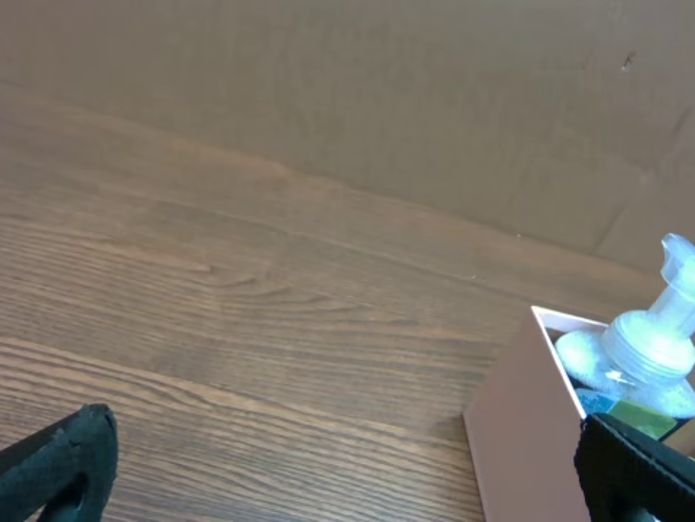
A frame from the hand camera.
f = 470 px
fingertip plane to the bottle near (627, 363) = 125 mm
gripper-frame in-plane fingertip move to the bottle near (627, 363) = 144 mm right and 81 mm down
